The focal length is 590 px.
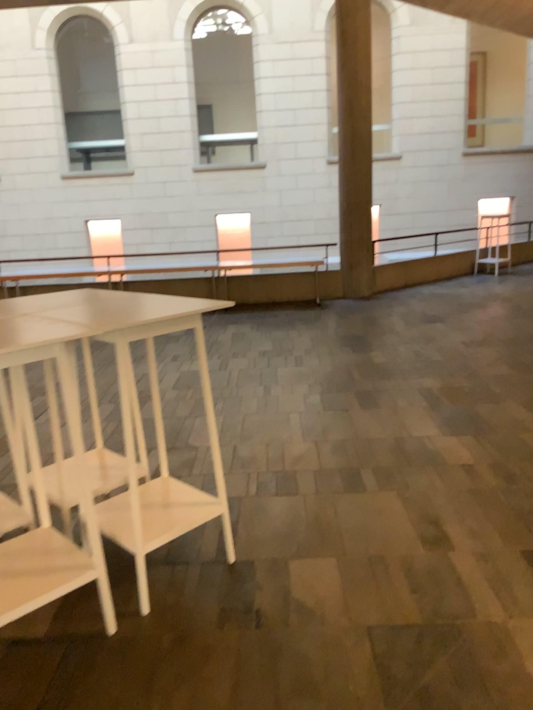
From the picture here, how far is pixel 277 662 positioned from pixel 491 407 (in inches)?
118

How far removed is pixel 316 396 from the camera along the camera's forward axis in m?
4.94

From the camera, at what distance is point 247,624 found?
2.26m

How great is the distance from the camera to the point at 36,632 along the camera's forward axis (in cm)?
227

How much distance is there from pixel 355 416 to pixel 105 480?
214 cm

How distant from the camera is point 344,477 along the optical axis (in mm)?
3467

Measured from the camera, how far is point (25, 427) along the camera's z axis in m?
2.52

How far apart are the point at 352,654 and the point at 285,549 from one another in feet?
2.33

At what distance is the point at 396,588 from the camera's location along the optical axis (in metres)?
2.42

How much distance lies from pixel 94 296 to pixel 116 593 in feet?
4.12

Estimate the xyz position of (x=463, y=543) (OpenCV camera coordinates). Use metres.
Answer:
(0.91, 0.91, 2.71)

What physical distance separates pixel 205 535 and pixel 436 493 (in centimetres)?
127

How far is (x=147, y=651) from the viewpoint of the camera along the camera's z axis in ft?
7.02

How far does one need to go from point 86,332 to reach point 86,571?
0.87m

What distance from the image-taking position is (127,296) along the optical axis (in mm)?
2568

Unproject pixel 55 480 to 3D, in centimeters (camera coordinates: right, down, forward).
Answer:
(-103, 65, 288)

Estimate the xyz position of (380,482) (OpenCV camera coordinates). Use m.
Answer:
(0.66, 0.78, 3.37)

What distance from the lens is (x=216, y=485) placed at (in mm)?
2531
